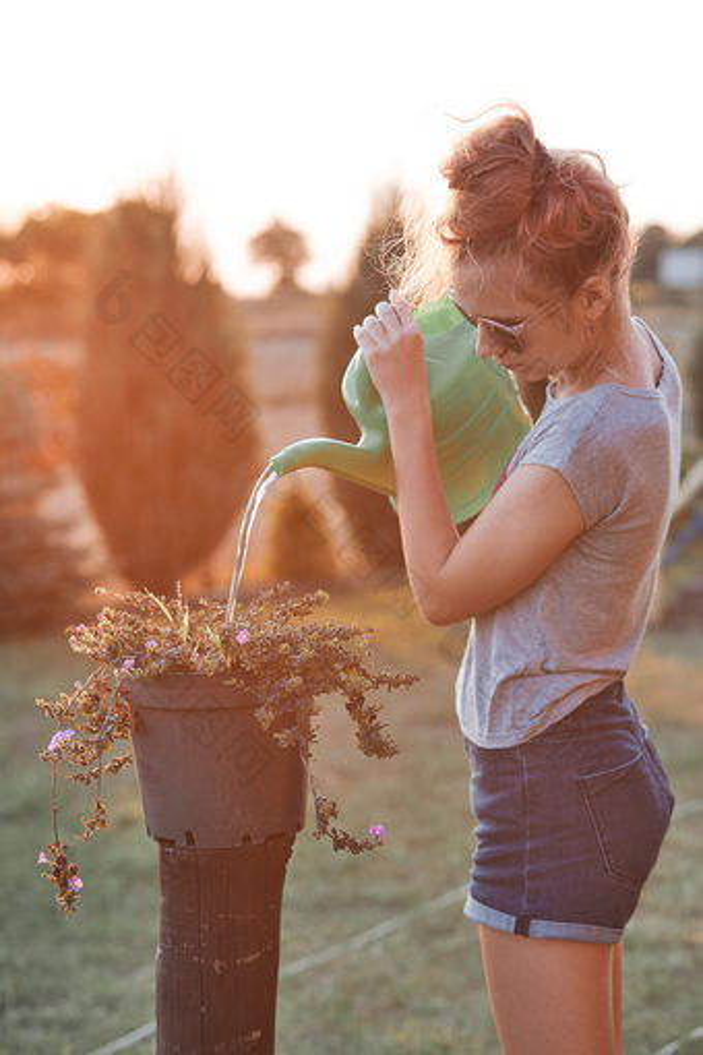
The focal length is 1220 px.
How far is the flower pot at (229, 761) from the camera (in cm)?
153.4
